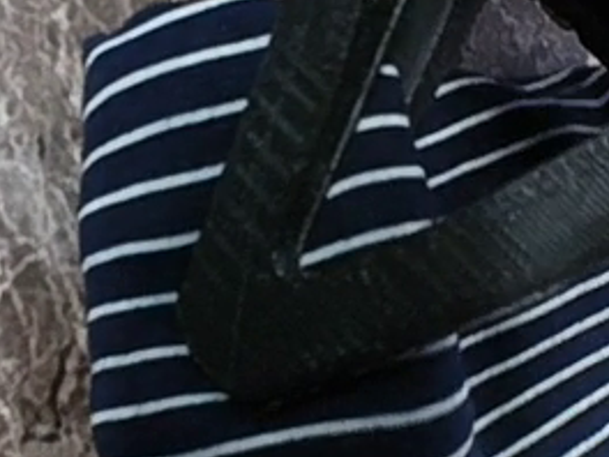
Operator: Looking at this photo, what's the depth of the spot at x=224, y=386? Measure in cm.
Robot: about 8.2 cm
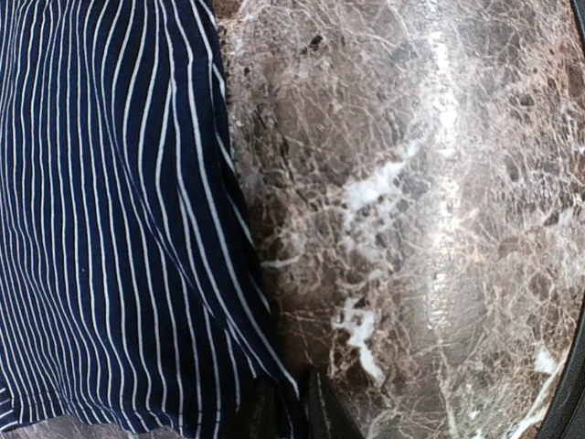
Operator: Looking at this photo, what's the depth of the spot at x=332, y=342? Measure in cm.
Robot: about 9.2 cm
